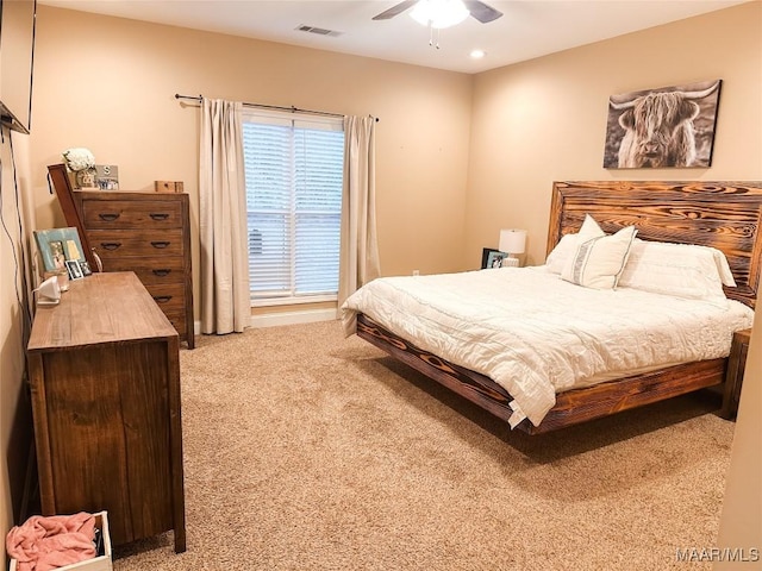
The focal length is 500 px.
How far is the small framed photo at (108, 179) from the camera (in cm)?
409.8
